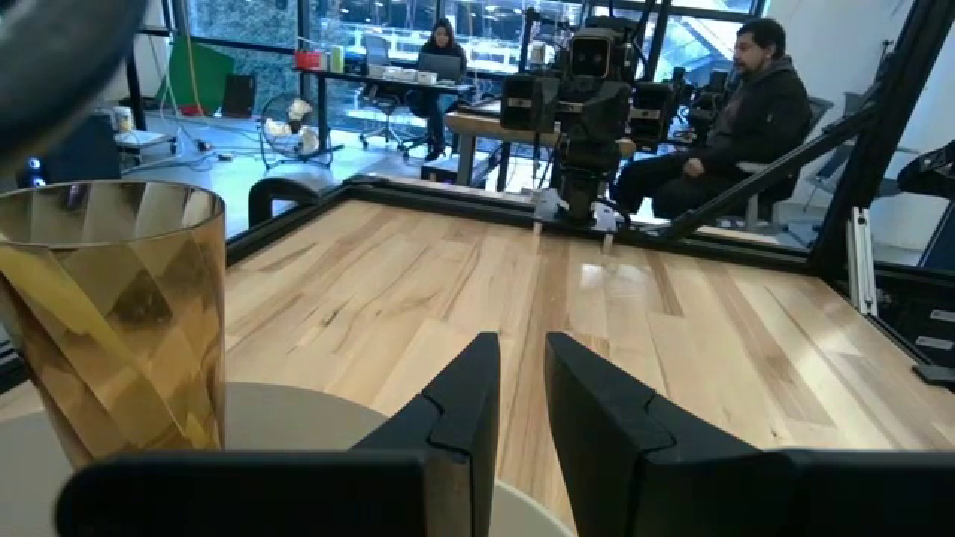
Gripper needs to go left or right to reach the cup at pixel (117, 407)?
Left.
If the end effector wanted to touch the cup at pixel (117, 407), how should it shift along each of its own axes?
Left by 6.2 inches, down by 2.4 inches and forward by 2.6 inches.
